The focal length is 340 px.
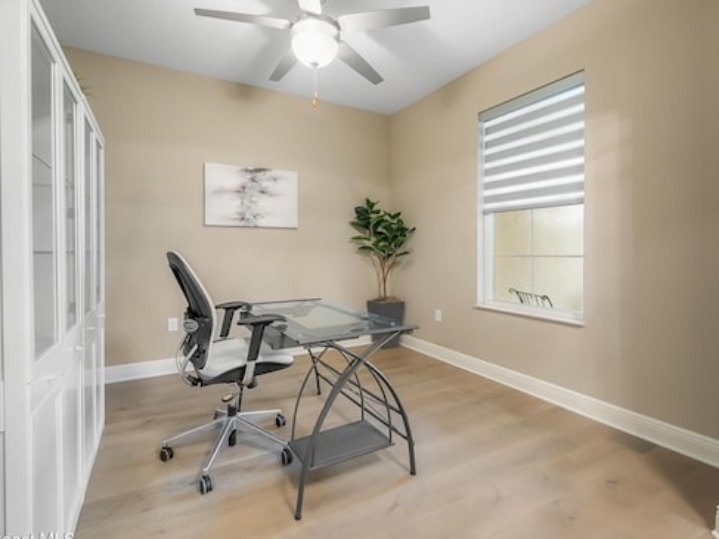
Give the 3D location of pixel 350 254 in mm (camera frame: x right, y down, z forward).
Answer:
(-120, -193, 4111)

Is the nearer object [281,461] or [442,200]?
[281,461]

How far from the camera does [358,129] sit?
4.08 metres

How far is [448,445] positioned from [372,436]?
1.63 ft

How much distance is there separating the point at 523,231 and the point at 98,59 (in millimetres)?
3920

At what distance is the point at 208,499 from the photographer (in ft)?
5.31

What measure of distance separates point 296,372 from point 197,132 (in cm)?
249

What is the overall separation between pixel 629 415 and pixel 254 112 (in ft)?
12.8

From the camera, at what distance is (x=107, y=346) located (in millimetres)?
2933

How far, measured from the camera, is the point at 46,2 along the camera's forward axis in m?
2.13

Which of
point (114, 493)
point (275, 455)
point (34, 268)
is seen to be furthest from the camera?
point (275, 455)

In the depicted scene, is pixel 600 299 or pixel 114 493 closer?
pixel 114 493

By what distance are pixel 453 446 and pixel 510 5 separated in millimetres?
2896

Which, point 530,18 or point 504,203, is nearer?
point 530,18

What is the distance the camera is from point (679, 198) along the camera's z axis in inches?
78.8

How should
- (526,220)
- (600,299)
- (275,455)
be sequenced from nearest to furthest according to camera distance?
1. (275,455)
2. (600,299)
3. (526,220)

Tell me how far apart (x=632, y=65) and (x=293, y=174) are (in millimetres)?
2866

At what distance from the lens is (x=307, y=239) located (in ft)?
12.5

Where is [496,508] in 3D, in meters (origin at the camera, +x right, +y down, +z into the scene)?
(0.61, 1.06, 1.62)

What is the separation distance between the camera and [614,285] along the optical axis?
7.56 ft

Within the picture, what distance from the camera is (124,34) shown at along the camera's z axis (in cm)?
251

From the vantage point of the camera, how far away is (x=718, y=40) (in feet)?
5.96

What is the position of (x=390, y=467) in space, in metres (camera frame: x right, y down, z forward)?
(0.16, 1.05, 1.90)
